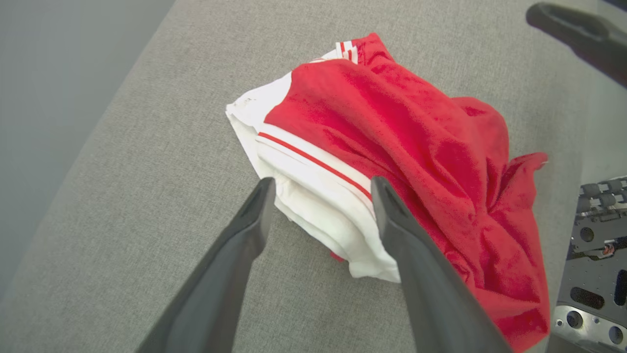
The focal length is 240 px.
Prompt: Which object lies further away from the lens, the surface at x=282, y=102 or the garment at x=416, y=128?
[A] the surface at x=282, y=102
[B] the garment at x=416, y=128
Response: A

Prompt: Find the depth of the surface at x=557, y=281.
[A] 33.2 centimetres
[B] 10.6 centimetres
[C] 58.8 centimetres
[D] 18.7 centimetres
Response: D

Prompt: Estimate how far from the lens the surface at x=405, y=84 is.
[A] 18.5 centimetres
[B] 10.9 centimetres
Response: A

Prompt: Which is closer: the surface at x=381, y=201, the surface at x=515, y=68?
[A] the surface at x=381, y=201
[B] the surface at x=515, y=68
Response: A

Prompt: Estimate the distance between the camera and the surface at x=505, y=178.
[A] 37.4 centimetres
[B] 17.8 centimetres
Response: B

Prompt: i need the depth for the surface at x=473, y=237
[A] 14.1 centimetres
[B] 28.8 centimetres
[C] 58.9 centimetres
[D] 6.9 centimetres
Response: A

